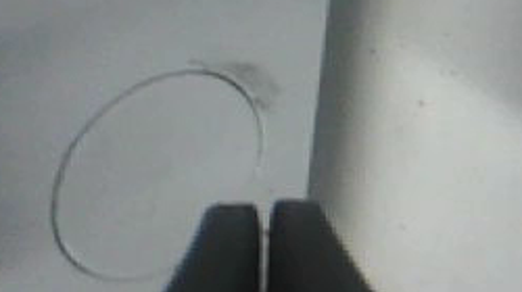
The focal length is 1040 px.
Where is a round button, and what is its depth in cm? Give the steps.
Location: (172, 149)
Edge pixels: (66, 253), (241, 92)
Apparent size = sqrt((241 - 66)^2 + (253 - 92)^2) = 238 px
Real size ≈ 3.5 cm
Depth = focal length * real size / apparent size = 1040 * 3.5 / 238 = 15.3 cm
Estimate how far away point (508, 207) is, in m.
0.16
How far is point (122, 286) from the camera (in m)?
0.16
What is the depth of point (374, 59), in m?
0.18
